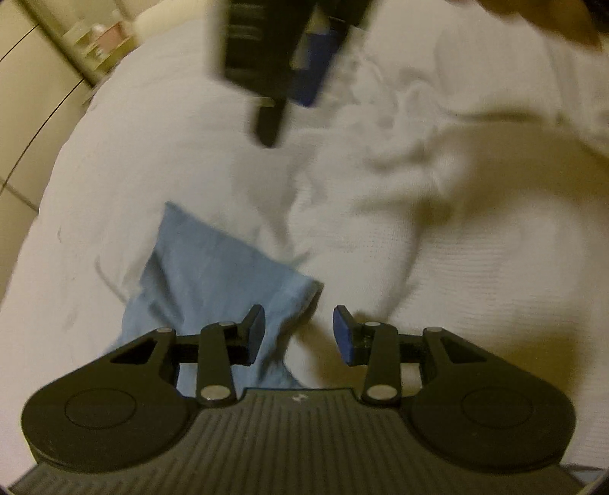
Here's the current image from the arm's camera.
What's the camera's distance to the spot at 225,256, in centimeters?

20.6 centimeters

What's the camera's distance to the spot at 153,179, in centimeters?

25.4 centimeters

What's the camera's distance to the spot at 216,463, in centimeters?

3.7 centimeters

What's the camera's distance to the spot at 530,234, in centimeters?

12.5 centimeters

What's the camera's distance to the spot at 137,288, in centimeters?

24.9 centimeters

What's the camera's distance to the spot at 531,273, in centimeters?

11.7 centimeters

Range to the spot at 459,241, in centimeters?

14.6 centimeters

